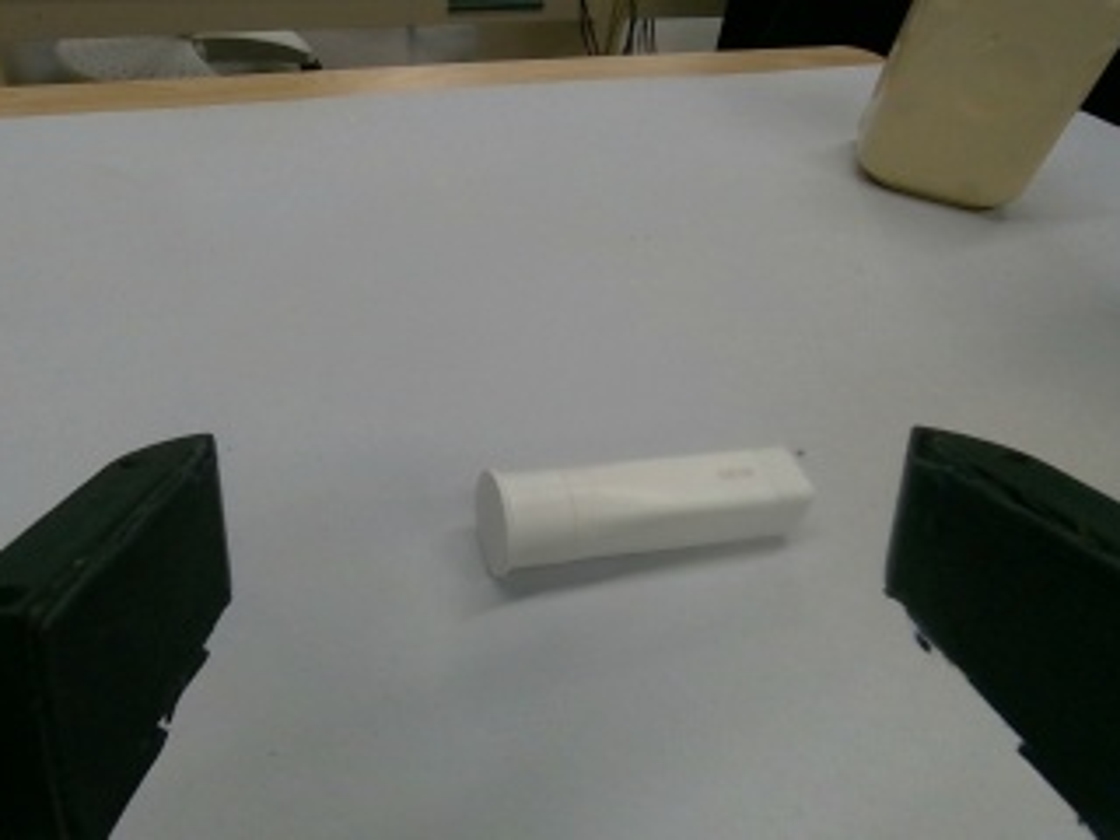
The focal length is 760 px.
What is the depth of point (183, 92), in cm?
42.5
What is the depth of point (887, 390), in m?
0.273
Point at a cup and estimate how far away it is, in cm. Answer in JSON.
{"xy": [995, 96], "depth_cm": 35.1}
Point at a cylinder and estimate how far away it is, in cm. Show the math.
Position in the image: (642, 512)
Endpoints: (476, 526), (811, 498)
Size in pixels = sqrt((811 - 476)**2 + (526 - 498)**2) = 336 px
True size ~ 9.1 cm
Distance from the camera = focal length * true size / size in pixels = 760 * 9.1 / 336 = 20.6 cm
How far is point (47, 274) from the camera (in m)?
0.275
